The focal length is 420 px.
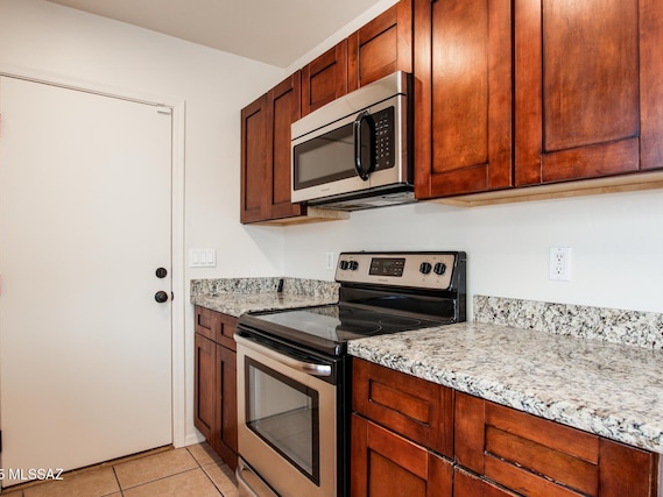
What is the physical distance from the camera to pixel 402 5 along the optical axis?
150cm

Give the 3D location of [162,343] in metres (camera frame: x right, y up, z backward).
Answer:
(-1.00, -0.57, -2.48)

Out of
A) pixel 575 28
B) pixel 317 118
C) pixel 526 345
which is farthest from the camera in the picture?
pixel 317 118

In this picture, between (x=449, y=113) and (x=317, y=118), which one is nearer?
(x=449, y=113)

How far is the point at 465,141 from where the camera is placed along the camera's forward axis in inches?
50.9

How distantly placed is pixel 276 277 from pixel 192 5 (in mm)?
1672

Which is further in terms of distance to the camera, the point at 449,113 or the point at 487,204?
the point at 487,204

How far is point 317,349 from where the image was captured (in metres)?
1.35

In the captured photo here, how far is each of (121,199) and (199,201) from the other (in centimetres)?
44

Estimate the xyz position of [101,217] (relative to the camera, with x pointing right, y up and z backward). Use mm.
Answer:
(-1260, 172, -2302)

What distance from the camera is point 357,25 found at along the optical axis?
231cm

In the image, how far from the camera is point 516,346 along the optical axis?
1206 millimetres

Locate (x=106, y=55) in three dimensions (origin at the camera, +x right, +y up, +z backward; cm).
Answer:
(-125, 107, -233)

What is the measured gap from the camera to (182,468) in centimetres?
226

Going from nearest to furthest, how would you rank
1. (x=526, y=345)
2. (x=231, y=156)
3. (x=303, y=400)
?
1. (x=526, y=345)
2. (x=303, y=400)
3. (x=231, y=156)

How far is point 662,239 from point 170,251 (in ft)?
7.60

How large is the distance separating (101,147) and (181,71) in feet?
2.21

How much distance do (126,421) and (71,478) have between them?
0.34 meters

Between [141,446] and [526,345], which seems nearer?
[526,345]

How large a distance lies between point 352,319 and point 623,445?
112cm

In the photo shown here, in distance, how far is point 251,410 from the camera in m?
1.82

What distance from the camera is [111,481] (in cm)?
214

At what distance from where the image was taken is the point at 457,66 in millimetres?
1315
